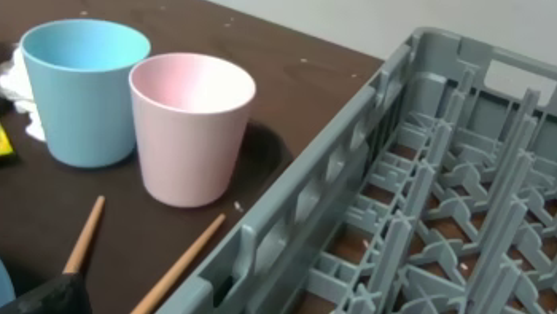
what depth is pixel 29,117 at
About 41.6 cm.

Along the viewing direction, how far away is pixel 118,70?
Its depth is about 32.8 cm.

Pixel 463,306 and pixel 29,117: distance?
About 33.9 cm.

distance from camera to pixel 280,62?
56.9 cm from the camera.

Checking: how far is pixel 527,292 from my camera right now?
Roughly 30.8 cm.

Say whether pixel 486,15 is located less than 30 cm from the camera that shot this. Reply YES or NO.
NO

